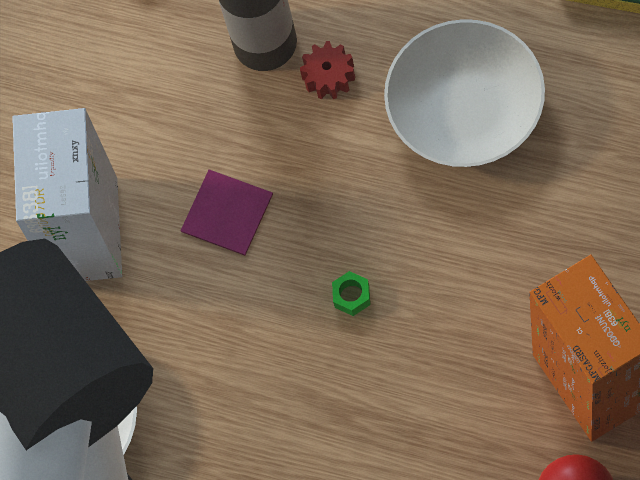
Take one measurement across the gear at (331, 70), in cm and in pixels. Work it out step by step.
True size: about 4.9 cm
Edges: (300, 70), (353, 70)
Size in pixels = 353 - 300 = 53 px
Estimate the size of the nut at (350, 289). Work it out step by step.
True size: about 4.0 cm
Edges: (349, 271), (353, 315)
Size in pixels = sqrt((353 - 349)^2 + (315 - 271)^2) = 44 px
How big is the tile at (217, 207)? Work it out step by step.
True size: about 6.5 cm
Edges: (195, 198), (258, 226)
Size in pixels = sqrt((258 - 195)^2 + (226 - 198)^2) = 69 px
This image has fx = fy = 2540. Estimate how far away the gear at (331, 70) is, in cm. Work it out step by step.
Depth = focal length * true size / size in pixels = 2540 * 4.9 / 53 = 234.8 cm
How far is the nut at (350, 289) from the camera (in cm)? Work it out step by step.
Depth = focal length * true size / size in pixels = 2540 * 4.0 / 44 = 230.9 cm
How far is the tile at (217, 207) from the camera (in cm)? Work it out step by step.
Depth = focal length * true size / size in pixels = 2540 * 6.5 / 69 = 239.3 cm
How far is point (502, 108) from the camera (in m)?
2.310
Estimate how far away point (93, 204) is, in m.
2.165
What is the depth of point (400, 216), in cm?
228.8
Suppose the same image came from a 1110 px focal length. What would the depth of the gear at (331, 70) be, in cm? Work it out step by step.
Depth = focal length * true size / size in pixels = 1110 * 4.9 / 53 = 102.6 cm
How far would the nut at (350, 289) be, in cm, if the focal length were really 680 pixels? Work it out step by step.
Depth = focal length * true size / size in pixels = 680 * 4.0 / 44 = 61.8 cm
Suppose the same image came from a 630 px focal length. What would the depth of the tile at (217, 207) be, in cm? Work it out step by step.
Depth = focal length * true size / size in pixels = 630 * 6.5 / 69 = 59.3 cm
